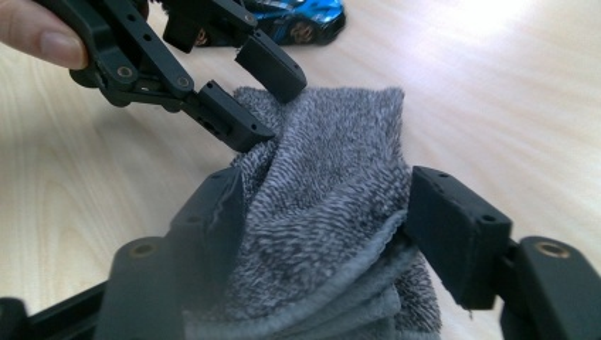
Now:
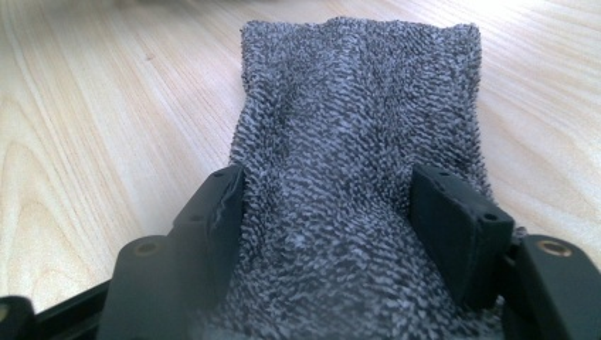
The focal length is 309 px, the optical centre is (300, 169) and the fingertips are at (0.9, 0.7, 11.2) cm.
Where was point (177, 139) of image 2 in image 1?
[182, 177]
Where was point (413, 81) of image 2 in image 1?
[353, 129]
